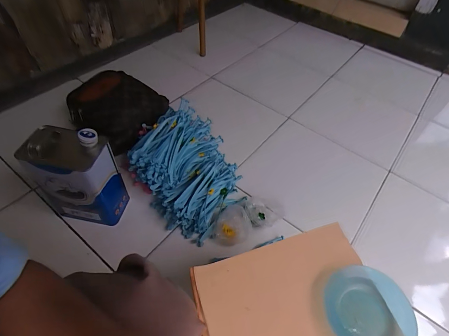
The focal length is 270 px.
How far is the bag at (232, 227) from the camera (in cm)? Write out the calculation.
Opposite edges: (232, 204), (232, 245)
True size ≈ 11.0 cm
Size in the image = 245 - 204 = 41 px
Depth = focal length × true size / size in the image = 270 × 11.0 / 41 = 72.4 cm
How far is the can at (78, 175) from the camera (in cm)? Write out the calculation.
Opposite edges: (14, 157), (114, 157)
True size ≈ 24.4 cm
Size in the image = 114 - 14 = 100 px
Depth = focal length × true size / size in the image = 270 × 24.4 / 100 = 65.9 cm
